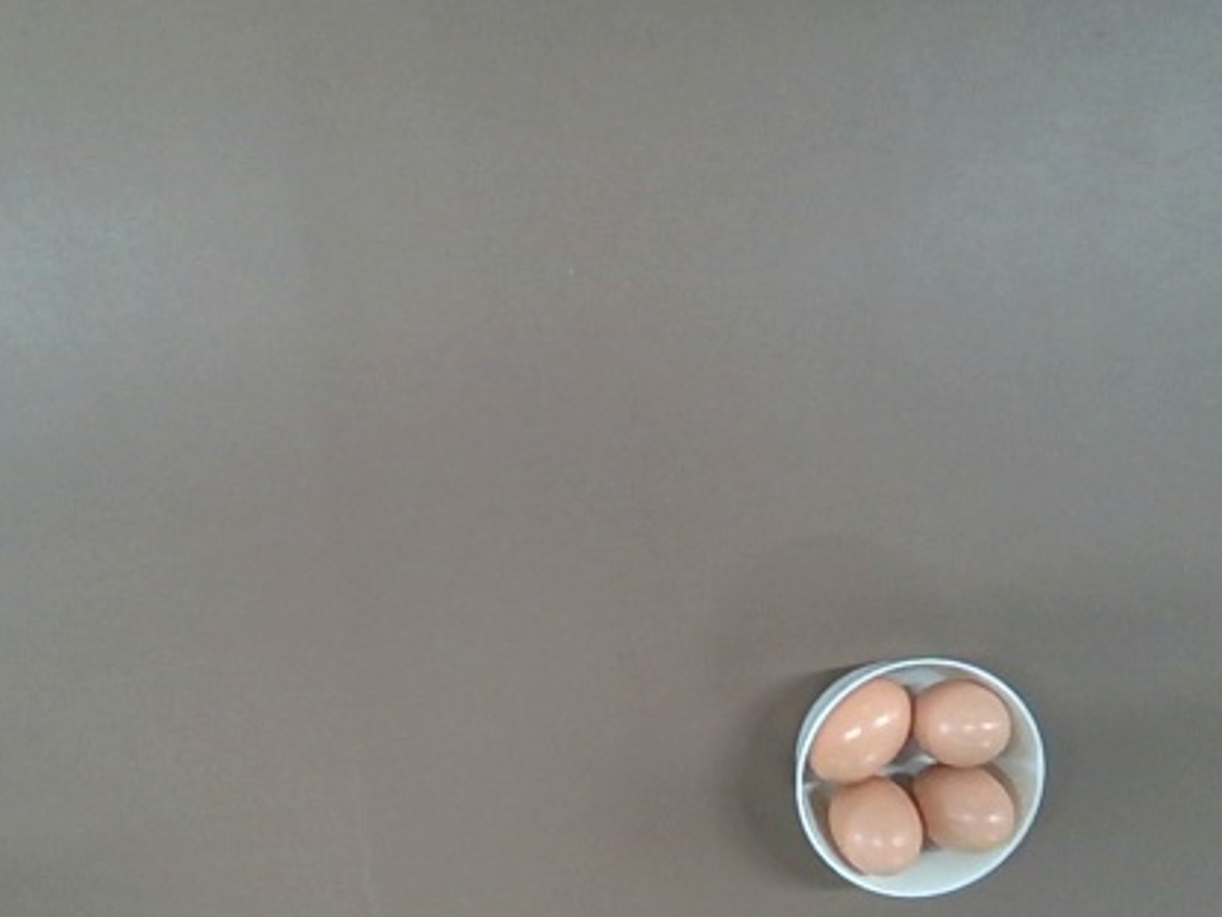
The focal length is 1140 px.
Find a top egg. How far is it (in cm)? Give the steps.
Position in the image: (962, 721)
Opposite edges: (915, 723), (1009, 723)
Size in pixels = 1009 - 915 = 94 px
True size: about 4.1 cm
Depth = focal length * true size / size in pixels = 1140 * 4.1 / 94 = 49.7 cm
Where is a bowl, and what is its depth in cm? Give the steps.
Position in the image: (944, 874)
Opposite edges: (797, 778), (1044, 778)
Size in pixels = 1044 - 797 = 247 px
True size: about 11.5 cm
Depth = focal length * true size / size in pixels = 1140 * 11.5 / 247 = 53.1 cm
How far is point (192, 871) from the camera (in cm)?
59.2
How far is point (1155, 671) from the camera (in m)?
0.57
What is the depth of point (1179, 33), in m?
0.52
